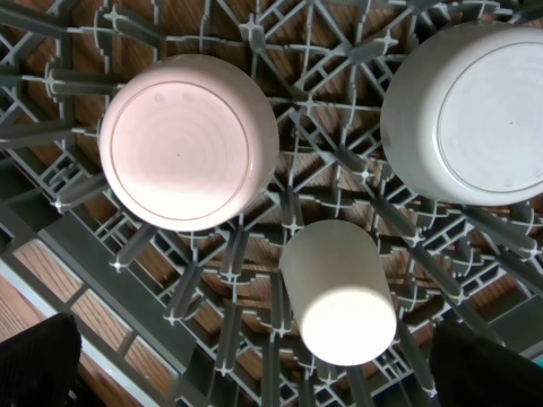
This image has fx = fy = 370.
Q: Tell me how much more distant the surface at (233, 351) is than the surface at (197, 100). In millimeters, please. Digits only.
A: 78
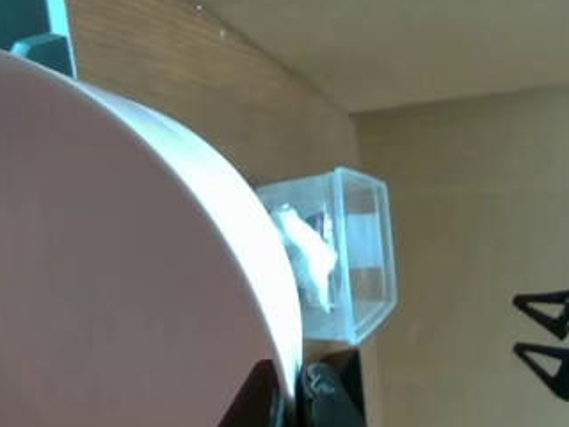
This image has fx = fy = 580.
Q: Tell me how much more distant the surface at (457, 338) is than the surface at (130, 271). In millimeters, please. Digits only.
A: 1065
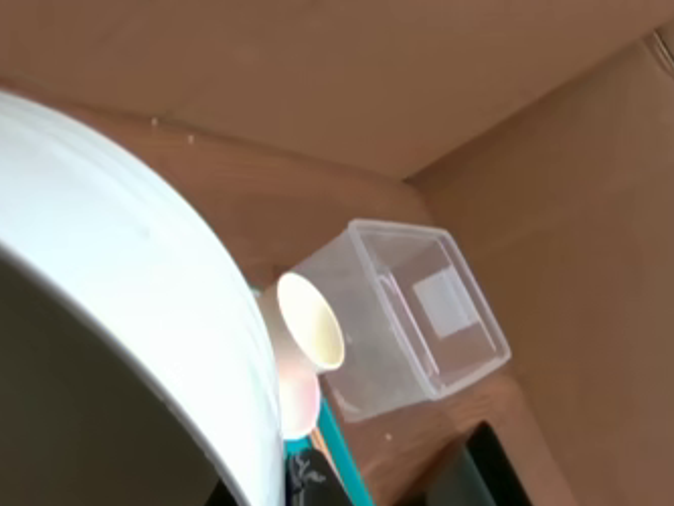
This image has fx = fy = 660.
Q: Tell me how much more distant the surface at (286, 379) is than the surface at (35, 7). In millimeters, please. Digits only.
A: 78
